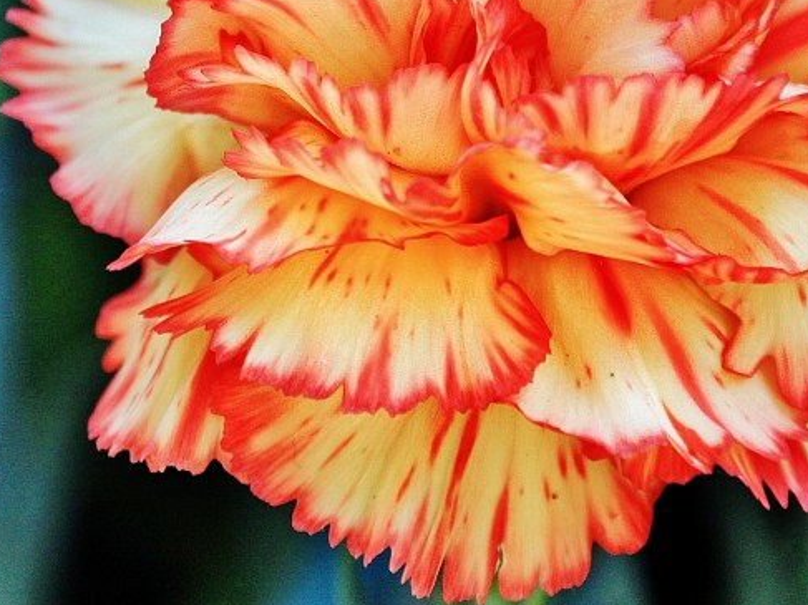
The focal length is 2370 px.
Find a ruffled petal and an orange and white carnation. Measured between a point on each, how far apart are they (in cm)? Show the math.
Ruffled petal: at (440, 491), depth ≈ 15.3 cm
Orange and white carnation: at (523, 154), depth ≈ 14.2 cm
Gap in the image plane ≈ 2.2 cm
Depth gap = 15.3 − 14.2 = 1.1 cm
Straight-line distance = √(gap in the image plane² + depth gap²) = √(2.2² + 1.1²) = 2.5 cm
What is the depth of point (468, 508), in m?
0.153
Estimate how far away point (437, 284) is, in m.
0.151
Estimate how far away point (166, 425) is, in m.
0.157
